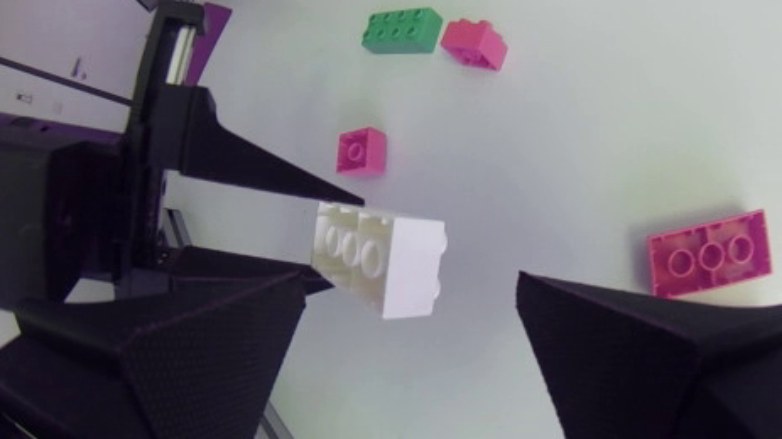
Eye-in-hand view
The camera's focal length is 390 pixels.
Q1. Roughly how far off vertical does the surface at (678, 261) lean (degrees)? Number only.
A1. 85

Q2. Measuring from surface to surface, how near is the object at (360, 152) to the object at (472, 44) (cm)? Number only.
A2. 7.5

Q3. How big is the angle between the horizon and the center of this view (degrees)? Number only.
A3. 50

